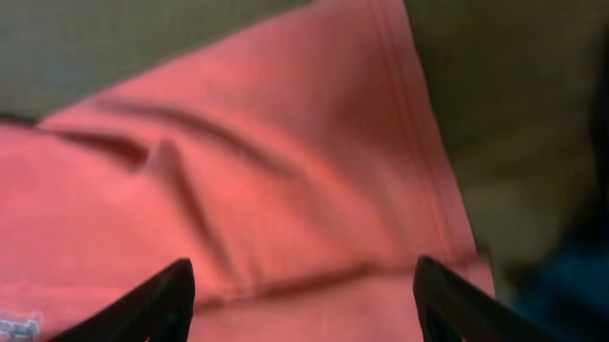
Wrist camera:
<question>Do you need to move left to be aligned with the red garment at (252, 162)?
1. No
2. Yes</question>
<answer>2</answer>
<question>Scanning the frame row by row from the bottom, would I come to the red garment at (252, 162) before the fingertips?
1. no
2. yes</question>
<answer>1</answer>
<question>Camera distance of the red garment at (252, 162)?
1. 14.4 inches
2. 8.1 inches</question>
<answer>2</answer>
